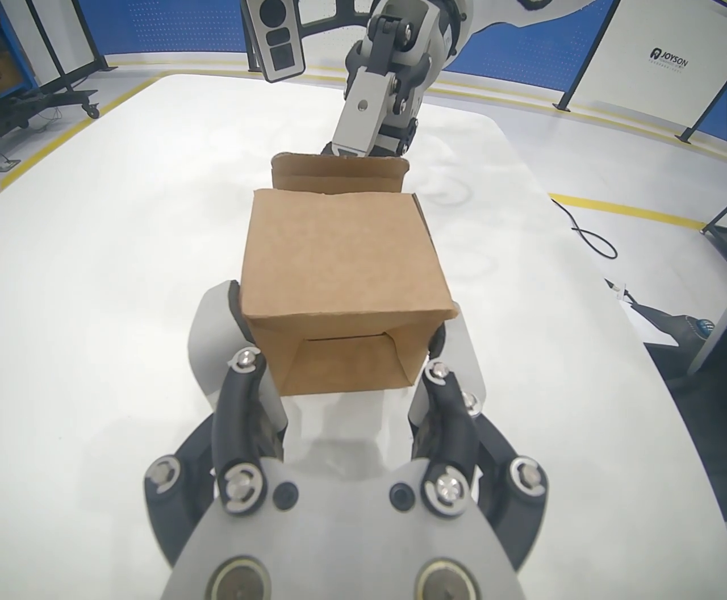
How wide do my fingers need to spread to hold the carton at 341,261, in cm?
roughly 7.7 centimeters
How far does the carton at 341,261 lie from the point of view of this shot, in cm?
Depth: 10.8 centimeters.
